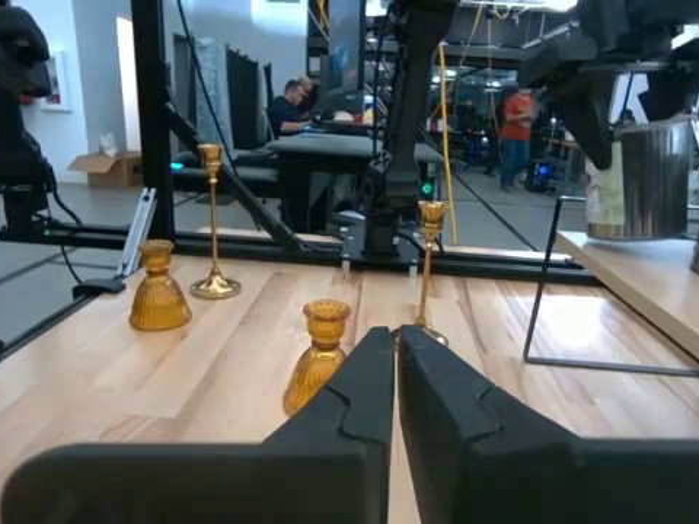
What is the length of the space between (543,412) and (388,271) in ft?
1.255

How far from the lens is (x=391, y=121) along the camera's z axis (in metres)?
0.685

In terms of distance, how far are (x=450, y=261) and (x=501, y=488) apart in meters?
0.762

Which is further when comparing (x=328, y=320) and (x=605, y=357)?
(x=605, y=357)

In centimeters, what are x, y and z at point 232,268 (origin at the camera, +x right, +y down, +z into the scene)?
(-18.2, 1.0, 73.4)

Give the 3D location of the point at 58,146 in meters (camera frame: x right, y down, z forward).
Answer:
(-3.104, -1.237, 5.027)

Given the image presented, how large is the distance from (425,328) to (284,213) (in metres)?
0.780

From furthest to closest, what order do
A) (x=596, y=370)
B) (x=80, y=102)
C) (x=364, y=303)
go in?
1. (x=80, y=102)
2. (x=364, y=303)
3. (x=596, y=370)

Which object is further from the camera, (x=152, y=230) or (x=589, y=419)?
(x=152, y=230)

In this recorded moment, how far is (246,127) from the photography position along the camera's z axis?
17.588 feet

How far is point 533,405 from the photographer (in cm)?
43.3

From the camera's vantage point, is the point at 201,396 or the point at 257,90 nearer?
the point at 201,396

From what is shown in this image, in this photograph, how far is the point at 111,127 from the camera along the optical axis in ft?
17.472

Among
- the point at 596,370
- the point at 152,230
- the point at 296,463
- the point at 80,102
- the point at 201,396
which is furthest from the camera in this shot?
the point at 80,102

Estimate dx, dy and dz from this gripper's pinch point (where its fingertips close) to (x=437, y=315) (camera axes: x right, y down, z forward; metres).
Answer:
(0.104, 0.050, 0.506)

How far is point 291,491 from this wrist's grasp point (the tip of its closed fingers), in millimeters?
75

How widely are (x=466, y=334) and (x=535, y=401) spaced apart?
137 millimetres

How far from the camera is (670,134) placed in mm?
368

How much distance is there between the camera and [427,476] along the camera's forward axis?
0.079m

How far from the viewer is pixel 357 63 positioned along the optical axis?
4.242 ft

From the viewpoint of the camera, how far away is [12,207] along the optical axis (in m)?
0.769

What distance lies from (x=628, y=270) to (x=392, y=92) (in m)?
0.432

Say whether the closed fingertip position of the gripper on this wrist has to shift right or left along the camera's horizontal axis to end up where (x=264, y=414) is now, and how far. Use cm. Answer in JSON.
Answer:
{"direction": "left", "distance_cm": 8.3}

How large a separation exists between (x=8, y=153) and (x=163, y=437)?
60.6 centimetres

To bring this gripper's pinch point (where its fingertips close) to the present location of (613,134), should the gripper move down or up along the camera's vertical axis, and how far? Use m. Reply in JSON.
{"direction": "up", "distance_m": 0.125}

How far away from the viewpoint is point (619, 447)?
1.43 inches

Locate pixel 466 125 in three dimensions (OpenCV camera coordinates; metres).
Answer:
(1.432, -1.663, 5.761)
